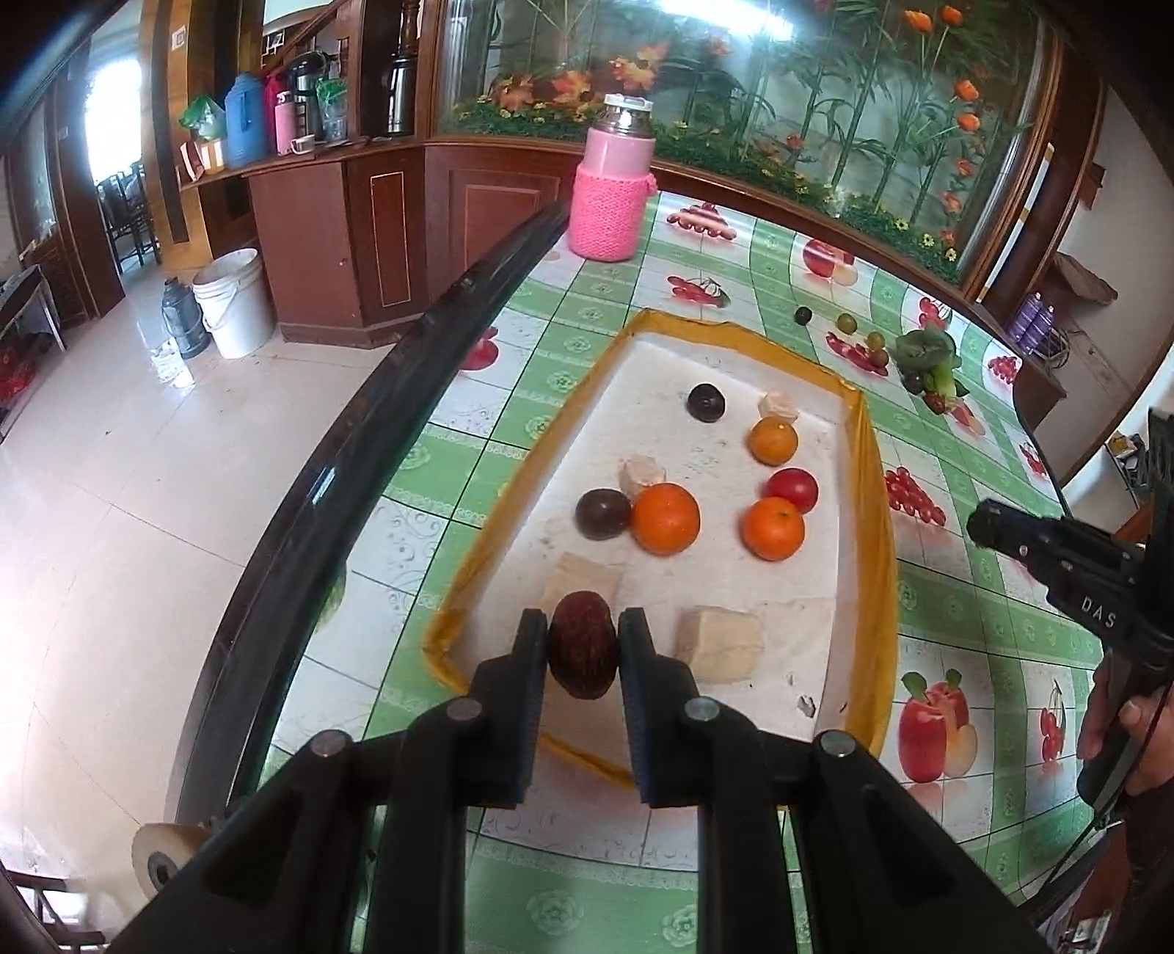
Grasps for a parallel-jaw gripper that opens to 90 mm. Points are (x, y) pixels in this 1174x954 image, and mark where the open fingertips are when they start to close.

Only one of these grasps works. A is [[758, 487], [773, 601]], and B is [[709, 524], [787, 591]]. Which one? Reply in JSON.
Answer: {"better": "A", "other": "slips"}

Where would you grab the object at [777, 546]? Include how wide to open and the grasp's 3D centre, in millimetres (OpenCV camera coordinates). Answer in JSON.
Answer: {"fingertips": [[729, 505], [801, 572]], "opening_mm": 57, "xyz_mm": [104, 18, 239]}

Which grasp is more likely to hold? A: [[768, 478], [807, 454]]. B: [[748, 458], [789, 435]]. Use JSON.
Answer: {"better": "B", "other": "slips"}

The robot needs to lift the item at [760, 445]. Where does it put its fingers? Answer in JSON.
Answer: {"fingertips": [[723, 435], [811, 452]]}

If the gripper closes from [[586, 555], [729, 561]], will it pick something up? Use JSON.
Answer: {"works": false, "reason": "slips"}

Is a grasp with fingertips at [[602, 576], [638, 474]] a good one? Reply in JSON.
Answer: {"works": false, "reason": "blocked"}

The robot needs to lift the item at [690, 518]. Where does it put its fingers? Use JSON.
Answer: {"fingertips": [[567, 496], [701, 560]]}

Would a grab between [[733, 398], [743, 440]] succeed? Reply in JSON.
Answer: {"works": false, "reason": "misses"}

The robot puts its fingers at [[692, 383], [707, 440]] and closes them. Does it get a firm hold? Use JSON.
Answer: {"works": true}

